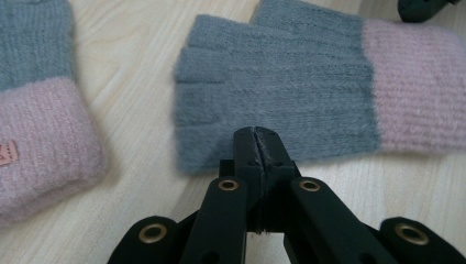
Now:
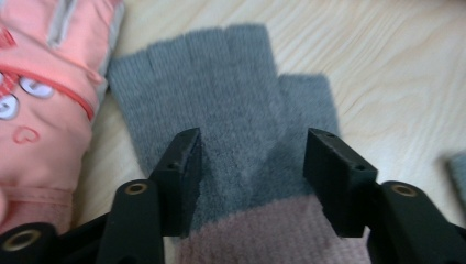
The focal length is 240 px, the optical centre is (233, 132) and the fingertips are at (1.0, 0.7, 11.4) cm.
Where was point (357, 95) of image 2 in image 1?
[107, 9]
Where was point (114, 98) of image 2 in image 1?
out of view
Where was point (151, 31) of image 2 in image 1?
out of view
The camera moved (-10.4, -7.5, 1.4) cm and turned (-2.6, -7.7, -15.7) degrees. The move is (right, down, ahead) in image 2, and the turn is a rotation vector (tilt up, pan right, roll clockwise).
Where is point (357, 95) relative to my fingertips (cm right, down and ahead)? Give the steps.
Match in image 1: (107, 9)
Lens distortion: small
Without the rotation = (107, 9) rotated by (2.6, 7.7, 15.7) degrees = (180, -23)
Parallax in x = 180 − 357 = -177 px
Pixels from centre = 180 − 233 = -53 px
Depth = (focal length × move right − pixels from centre × move ahead) ÷ parallax = (240 × (-10.4) − (-53) × 1.4) ÷ (-177) = (-2496 − (-74.2)) ÷ (-177) = -2421.8 ÷ (-177) = 13.7 cm
Right of the camera = (x − centre x) × depth ÷ focal length = (357 − 233) × 13.7 ÷ 240 = 7.1 cm
Down from the camera = (y − centre y) × depth ÷ focal length = (95 − 132) × 13.7 ÷ 240 = -2.1 cm
From the fingertips = (right, down, depth) − fingertips = (7.1, -2.1, 13.7) − (1.0, 0.7, 11.4) = (6.1, -2.8, 2.3) cm
Between the fingers? no
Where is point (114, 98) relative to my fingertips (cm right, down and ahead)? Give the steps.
Match in image 1: out of view, so can't triangulate
Depth ≈ 13.0 cm
Right of the camera = (x − centre x) × depth ÷ focal length = (114 − 233) × 13.0 ÷ 240 = -6.4 cm
Down from the camera = (y − centre y) × depth ÷ focal length = (98 − 132) × 13.0 ÷ 240 = -1.8 cm
From the fingertips = (right, down, depth) − fingertips = (-6.4, -1.8, 13.0) − (1.0, 0.7, 11.4) = (-7.4, -2.5, 1.6) cm
Between the fingers? no
